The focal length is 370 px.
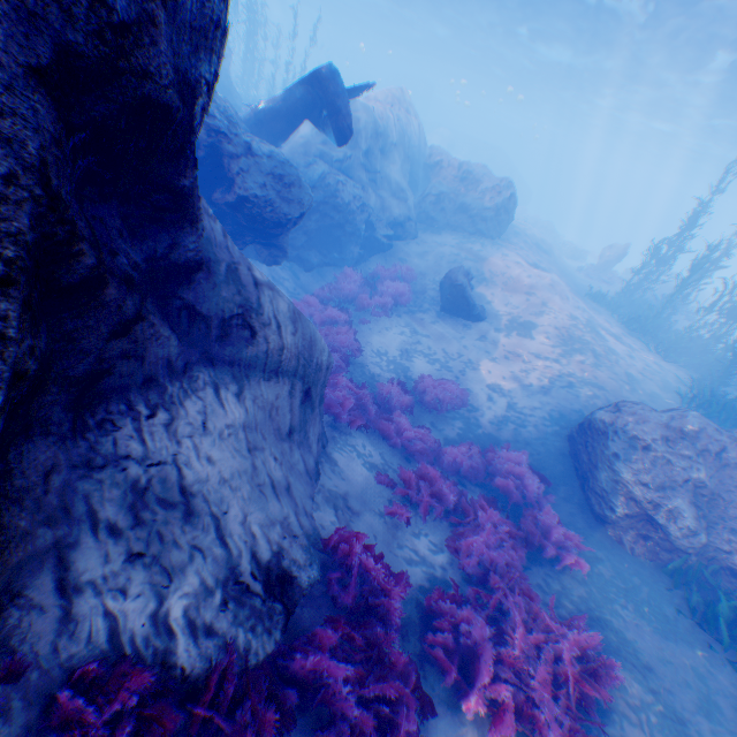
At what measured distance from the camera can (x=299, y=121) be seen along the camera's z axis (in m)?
11.1

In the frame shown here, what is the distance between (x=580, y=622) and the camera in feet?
17.6

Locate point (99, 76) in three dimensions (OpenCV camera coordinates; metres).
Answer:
(-1.39, -1.51, 1.91)

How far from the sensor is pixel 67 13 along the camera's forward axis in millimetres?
1653

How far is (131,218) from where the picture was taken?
9.87 ft

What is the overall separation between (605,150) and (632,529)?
236 ft

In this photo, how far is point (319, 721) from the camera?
3.31 meters

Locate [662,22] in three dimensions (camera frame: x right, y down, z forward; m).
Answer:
(15.33, -18.03, 19.20)

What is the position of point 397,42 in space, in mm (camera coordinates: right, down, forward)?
(3755, -41750, 47125)

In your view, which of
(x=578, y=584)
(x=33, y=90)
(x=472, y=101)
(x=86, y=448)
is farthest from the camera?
(x=472, y=101)

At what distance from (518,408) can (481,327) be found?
3764 millimetres

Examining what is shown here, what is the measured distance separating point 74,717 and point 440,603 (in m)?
3.99

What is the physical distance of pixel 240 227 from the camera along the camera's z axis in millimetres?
9492

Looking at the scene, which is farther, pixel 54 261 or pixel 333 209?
pixel 333 209

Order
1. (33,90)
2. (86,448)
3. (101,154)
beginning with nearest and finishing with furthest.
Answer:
(33,90), (101,154), (86,448)

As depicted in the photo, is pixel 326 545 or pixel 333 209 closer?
pixel 326 545

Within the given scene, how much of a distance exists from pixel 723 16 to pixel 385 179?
676 inches

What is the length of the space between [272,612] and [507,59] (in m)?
47.6

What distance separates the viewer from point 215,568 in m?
3.17

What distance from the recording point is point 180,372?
3.87 metres

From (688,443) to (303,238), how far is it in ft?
41.4

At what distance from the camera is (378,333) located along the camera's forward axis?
1243 cm
